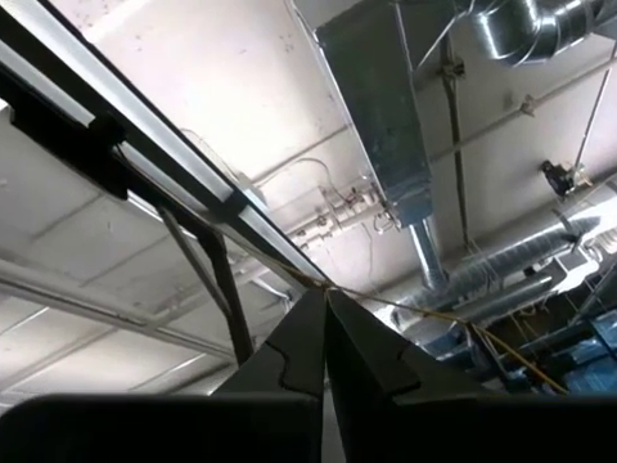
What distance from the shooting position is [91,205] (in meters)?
2.65

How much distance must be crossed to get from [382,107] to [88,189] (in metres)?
1.84

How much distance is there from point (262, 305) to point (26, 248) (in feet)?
7.78

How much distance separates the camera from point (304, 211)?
11.089 feet

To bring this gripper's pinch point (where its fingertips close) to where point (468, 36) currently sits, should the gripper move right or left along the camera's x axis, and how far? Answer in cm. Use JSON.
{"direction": "right", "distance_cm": 93.4}

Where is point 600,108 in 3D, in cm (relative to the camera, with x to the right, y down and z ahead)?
(236.0, -99.3, 345.8)

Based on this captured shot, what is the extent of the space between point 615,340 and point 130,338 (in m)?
6.27

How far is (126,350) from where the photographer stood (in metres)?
4.25

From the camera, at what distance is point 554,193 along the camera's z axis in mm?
4459

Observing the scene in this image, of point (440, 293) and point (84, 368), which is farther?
point (440, 293)

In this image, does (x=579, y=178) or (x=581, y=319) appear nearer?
(x=579, y=178)

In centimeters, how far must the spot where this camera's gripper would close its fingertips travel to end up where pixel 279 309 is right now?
465.3

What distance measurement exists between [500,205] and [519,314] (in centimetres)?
270.2

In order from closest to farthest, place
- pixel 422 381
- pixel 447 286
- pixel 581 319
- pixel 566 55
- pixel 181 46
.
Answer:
pixel 422 381, pixel 181 46, pixel 566 55, pixel 447 286, pixel 581 319

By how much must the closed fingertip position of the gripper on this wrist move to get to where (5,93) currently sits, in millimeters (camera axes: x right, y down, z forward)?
(-467, -230, 499)

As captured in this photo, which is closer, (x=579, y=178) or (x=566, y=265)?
(x=579, y=178)

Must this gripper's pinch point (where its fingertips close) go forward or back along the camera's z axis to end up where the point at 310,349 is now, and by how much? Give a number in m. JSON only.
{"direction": "back", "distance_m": 0.037}

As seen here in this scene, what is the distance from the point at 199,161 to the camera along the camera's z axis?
1584 mm

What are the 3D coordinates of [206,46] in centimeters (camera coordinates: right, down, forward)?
(-50.9, -91.4, 204.1)

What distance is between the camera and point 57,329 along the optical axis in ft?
11.82

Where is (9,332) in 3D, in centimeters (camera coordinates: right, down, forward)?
(-255.1, 86.1, 339.9)

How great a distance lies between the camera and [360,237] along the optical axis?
12.308 feet

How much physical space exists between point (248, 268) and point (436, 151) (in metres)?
1.74

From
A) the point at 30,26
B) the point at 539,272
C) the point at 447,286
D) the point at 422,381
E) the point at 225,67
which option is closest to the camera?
the point at 422,381

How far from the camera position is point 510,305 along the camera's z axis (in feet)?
17.96

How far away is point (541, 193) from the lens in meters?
4.37

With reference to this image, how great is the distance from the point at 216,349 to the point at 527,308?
14.966 feet
